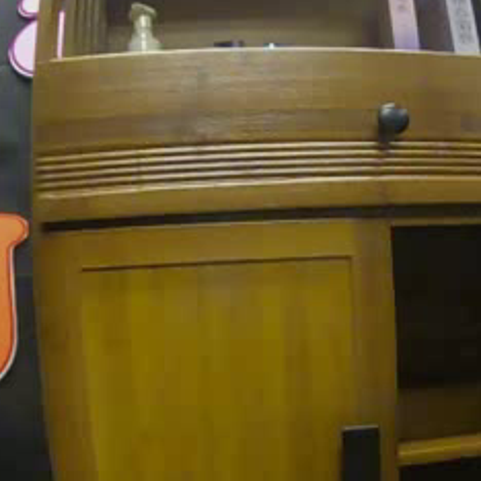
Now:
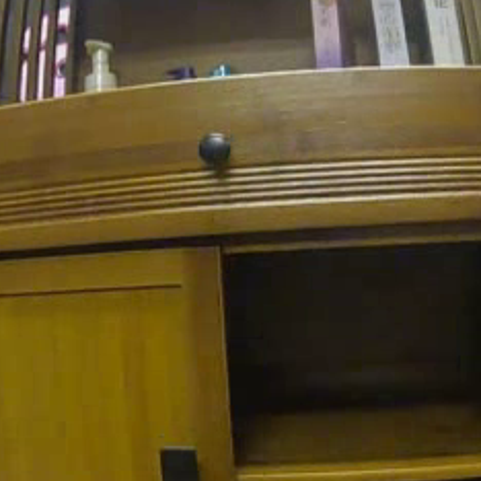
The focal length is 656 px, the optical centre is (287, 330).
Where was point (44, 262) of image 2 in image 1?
[191, 227]
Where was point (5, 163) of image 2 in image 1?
[137, 117]
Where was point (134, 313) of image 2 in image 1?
[294, 286]
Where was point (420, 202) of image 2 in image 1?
out of view
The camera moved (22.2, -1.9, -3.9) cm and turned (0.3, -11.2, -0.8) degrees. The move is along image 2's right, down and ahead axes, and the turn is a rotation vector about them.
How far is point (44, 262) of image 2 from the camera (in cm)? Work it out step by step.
Match in image 1: (191, 227)
Lens distortion: too large to triangulate
Depth by eye ≈ 50.7 cm
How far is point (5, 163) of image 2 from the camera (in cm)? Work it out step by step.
Match in image 1: (137, 117)
Lens distortion: too large to triangulate
Depth by eye ≈ 50.5 cm
